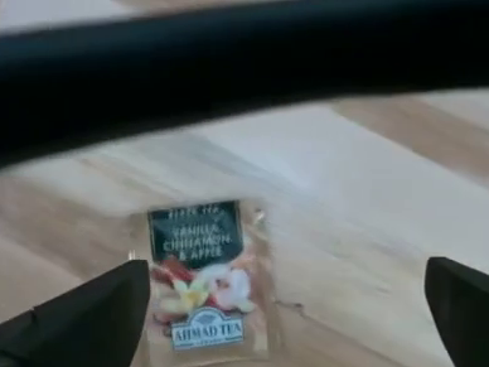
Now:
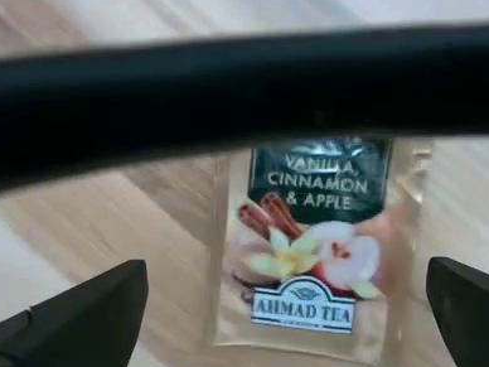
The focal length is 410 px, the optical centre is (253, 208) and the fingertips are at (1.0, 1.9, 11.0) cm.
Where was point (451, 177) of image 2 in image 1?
[280, 219]
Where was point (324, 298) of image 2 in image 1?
[220, 319]
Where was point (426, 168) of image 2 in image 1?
[263, 217]
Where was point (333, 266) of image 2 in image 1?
[220, 295]
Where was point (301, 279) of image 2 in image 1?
[201, 310]
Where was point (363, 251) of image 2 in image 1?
[237, 280]
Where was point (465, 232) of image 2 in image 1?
[301, 252]
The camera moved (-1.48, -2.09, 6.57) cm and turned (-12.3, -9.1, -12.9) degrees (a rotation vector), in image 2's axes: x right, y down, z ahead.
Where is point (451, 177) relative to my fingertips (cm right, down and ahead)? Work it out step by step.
Match in image 1: (280, 219)
Lens distortion: small
Corrected for the turn = (280, 219) rotated by (12.3, 9.1, 12.9) degrees = (354, 143)
Shift in x = 354 - 451 = -97 px
Pixels from centre = 354 - 253 = 101 px
Depth = (focal length * move right - pixels from centre * move ahead) / shift = (410 * (-1.48) - 101 * 6.57) / (-97) = (-606.8 - 663.57) / (-97) = -1270.37 / (-97) = 13.1 cm
Right of the camera = (x - centre x) * depth / focal length = (451 - 253) * 13.1 / 410 = 6.3 cm
Down from the camera = (y - centre y) * depth / focal length = (177 - 208) * 13.1 / 410 = -1.0 cm
Offset = (right, down, depth) - fingertips = (6.3, -1.0, 13.1) - (1.0, 1.9, 11.0) = (5.3, -2.9, 2.1) cm
Between the fingers? no
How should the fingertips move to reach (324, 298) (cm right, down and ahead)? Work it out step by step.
Match in image 1: (220, 319)
Lens distortion: small
Corrected for the turn = (220, 319) rotated by (12.3, 9.1, 12.9) degrees = (272, 226)
Shift in y = 226 - 298 = -72 px
Pixels from centre = 226 - 208 = 18 px
Depth = (focal length * move down - pixels from centre * move ahead) / shift = (410 * (-2.09) - 18 * 6.57) / (-72) = (-856.9 - 118.26) / (-72) = -975.16 / (-72) = 13.5 cm
Right of the camera = (x - centre x) * depth / focal length = (324 - 253) * 13.5 / 410 = 2.3 cm
Down from the camera = (y - centre y) * depth / focal length = (298 - 208) * 13.5 / 410 = 3.0 cm
Offset = (right, down, depth) - fingertips = (2.3, 3.0, 13.5) - (1.0, 1.9, 11.0) = (1.3, 1.1, 2.5) cm
Between the fingers? no
